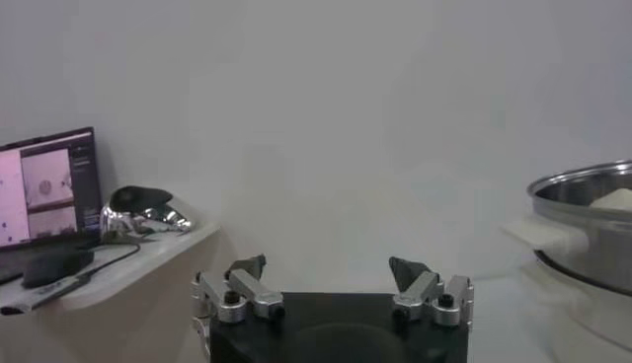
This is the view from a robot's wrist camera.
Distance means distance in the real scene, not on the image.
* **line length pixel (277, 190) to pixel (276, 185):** 1.2 centimeters
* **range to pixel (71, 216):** 78.9 centimeters
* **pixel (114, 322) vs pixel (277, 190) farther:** pixel (114, 322)
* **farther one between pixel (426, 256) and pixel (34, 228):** pixel (34, 228)
